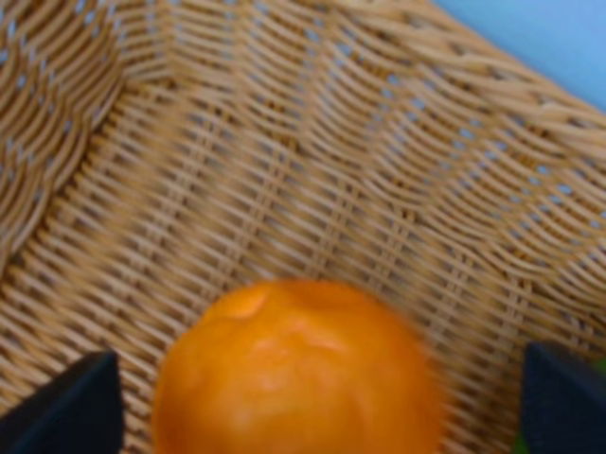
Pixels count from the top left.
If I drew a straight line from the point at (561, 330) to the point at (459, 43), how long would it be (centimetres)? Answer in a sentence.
The real-world distance between the point at (561, 330) and the point at (459, 43) is approximately 13.3 centimetres.
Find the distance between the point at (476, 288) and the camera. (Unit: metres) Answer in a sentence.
In camera coordinates, the point at (476, 288) has a depth of 0.237 metres.
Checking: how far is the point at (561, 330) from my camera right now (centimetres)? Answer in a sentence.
The estimated depth of the point at (561, 330) from the camera is 24.1 centimetres.
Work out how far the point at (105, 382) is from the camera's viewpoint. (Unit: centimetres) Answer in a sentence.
The camera sees the point at (105, 382) at a depth of 11.3 centimetres.
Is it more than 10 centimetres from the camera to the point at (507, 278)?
yes
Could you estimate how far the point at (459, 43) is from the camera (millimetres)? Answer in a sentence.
The point at (459, 43) sits 175 millimetres from the camera.
